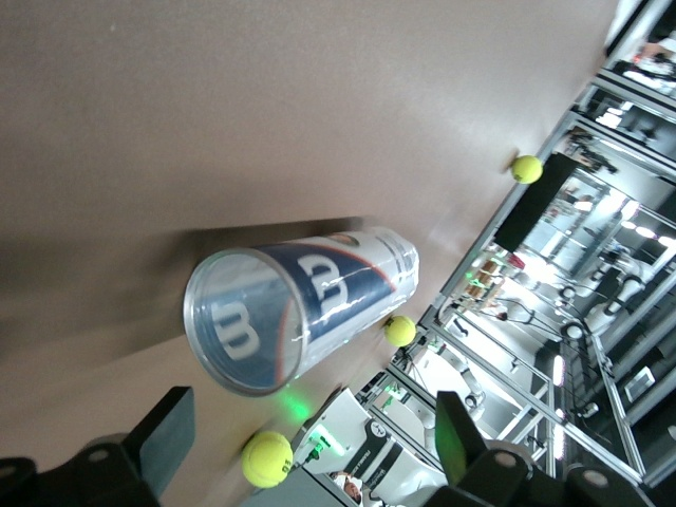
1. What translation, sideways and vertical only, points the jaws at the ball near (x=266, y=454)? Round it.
3 inches to the left, 9 inches down
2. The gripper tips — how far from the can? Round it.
3 inches
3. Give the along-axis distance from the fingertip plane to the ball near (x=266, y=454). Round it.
13 inches
